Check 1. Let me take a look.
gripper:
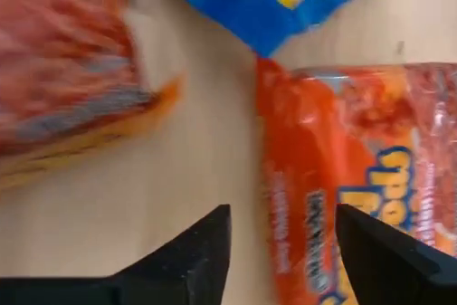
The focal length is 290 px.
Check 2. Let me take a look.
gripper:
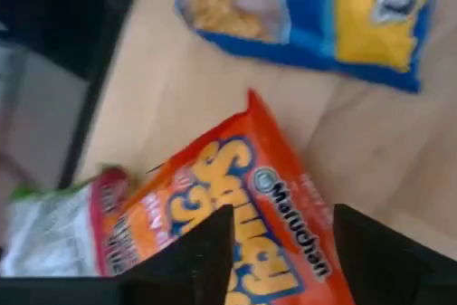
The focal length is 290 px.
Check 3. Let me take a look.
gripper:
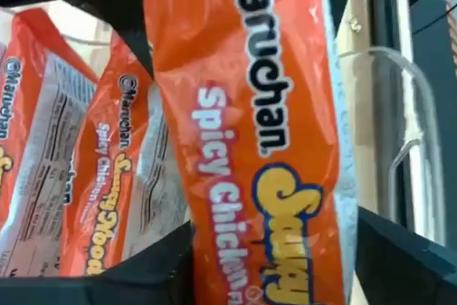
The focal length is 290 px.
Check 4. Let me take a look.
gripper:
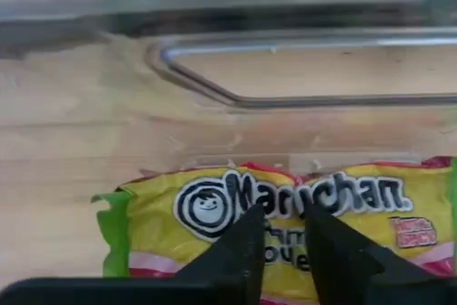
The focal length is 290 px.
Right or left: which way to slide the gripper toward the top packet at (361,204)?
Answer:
right
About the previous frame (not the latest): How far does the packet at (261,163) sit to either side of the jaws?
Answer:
About 0.010 m left.
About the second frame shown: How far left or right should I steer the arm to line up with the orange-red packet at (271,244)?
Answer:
My estimate is 0.006 m left.
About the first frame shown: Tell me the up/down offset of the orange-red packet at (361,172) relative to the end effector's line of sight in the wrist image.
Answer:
Around 0.009 m up, I think.
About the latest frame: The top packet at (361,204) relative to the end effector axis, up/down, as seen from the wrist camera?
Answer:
A correction of 0.006 m up.
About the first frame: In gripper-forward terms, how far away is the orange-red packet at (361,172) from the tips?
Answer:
Approx. 0.019 m.
